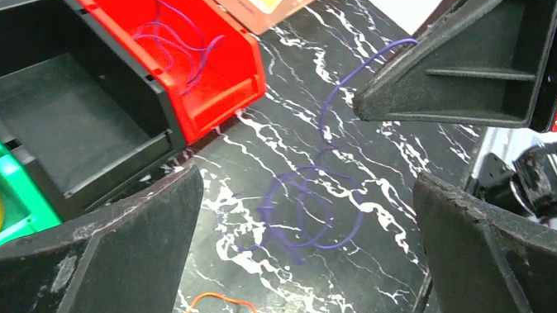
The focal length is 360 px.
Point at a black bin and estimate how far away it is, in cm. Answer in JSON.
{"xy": [64, 96], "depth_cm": 35.2}
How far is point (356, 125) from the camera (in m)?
0.503
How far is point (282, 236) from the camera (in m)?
0.377
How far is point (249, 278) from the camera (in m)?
0.342
